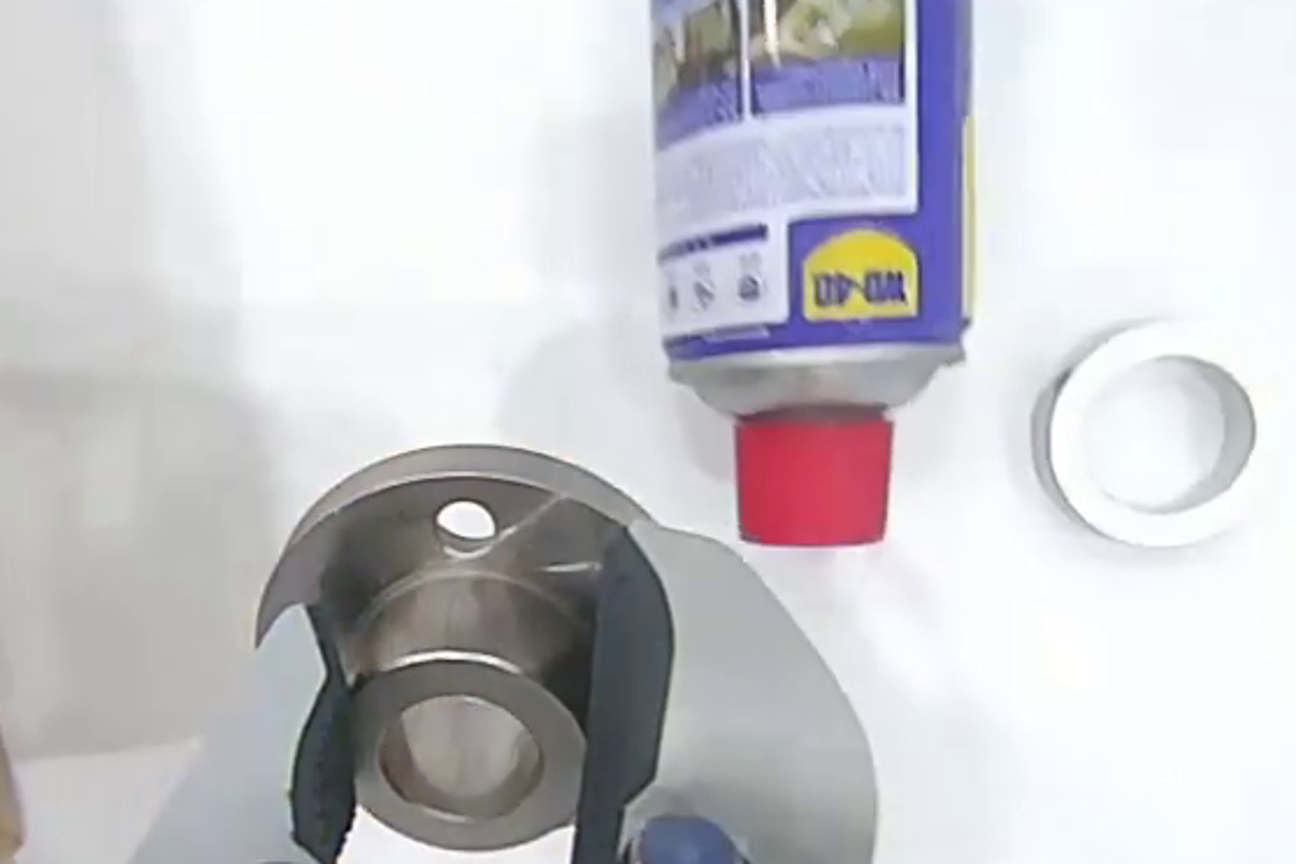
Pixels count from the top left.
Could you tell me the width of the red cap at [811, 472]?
Approximately 33mm

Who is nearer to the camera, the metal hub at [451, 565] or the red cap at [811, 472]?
The metal hub

